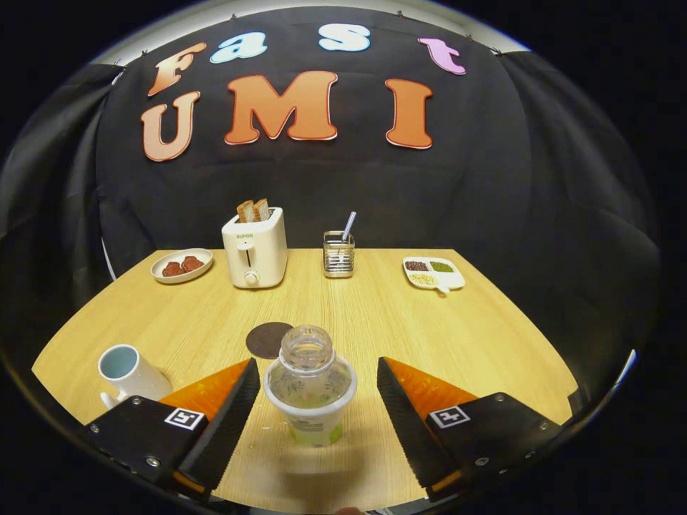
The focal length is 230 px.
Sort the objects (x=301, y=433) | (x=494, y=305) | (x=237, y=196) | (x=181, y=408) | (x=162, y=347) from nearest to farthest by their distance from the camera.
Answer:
(x=181, y=408) → (x=301, y=433) → (x=162, y=347) → (x=494, y=305) → (x=237, y=196)

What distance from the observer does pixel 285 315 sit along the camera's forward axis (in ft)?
1.343

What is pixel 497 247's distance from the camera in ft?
2.457

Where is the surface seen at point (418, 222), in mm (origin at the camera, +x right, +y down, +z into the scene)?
(243, -131, 725)

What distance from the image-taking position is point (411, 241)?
2.479ft

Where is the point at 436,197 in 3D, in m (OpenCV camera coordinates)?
(0.301, -0.221, 0.687)

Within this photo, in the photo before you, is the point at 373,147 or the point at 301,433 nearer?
the point at 301,433

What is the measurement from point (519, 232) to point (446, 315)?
614 mm

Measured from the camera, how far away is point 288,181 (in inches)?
25.88

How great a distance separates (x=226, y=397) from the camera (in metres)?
0.084

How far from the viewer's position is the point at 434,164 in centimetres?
63.8

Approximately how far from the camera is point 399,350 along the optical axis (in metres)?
0.337

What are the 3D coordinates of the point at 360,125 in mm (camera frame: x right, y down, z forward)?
(59, -440, 581)

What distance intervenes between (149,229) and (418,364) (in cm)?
106.7

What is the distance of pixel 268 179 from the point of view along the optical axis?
654mm

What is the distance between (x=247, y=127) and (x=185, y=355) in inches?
27.61

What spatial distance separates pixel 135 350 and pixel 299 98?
769 mm

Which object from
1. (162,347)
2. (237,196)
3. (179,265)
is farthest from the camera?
(237,196)

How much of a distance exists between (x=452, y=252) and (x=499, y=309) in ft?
1.196

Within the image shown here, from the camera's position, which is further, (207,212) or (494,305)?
(207,212)

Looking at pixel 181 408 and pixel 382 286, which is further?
pixel 382 286

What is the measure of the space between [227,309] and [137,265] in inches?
19.72

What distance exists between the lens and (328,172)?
25.50 inches
